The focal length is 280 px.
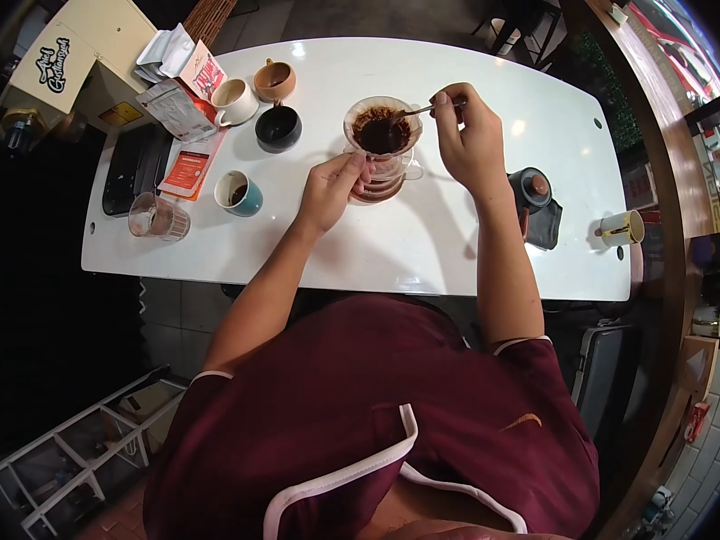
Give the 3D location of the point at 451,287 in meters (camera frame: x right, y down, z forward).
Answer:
(0.161, 0.031, 0.469)

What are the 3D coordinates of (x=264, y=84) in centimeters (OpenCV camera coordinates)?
(-19.4, -38.7, 45.5)

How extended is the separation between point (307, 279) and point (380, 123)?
0.276 m

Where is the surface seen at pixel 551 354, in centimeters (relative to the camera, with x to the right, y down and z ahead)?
(24.3, 10.4, 27.6)

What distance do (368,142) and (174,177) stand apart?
1.418ft

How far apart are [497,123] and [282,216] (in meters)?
0.377

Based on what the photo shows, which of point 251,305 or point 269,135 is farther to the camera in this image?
point 269,135

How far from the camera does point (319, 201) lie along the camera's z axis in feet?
1.057

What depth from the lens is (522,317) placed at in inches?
11.77

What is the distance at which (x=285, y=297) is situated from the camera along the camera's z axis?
1.145 ft

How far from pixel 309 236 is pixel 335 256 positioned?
5.28 inches

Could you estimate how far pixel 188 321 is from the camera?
1463 millimetres

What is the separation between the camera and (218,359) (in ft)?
0.977

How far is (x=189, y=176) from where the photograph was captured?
0.475 metres

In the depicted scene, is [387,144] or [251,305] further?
[387,144]

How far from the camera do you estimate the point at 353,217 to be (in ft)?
1.551

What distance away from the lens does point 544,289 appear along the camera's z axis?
1.691ft

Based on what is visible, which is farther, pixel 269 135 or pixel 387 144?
pixel 269 135

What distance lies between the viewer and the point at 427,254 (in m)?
0.471

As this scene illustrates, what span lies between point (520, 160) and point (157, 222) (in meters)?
2.100

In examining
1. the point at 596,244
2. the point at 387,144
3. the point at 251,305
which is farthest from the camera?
the point at 596,244

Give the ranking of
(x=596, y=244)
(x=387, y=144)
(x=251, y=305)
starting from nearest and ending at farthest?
(x=251, y=305) → (x=387, y=144) → (x=596, y=244)

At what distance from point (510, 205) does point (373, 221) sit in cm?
25.0
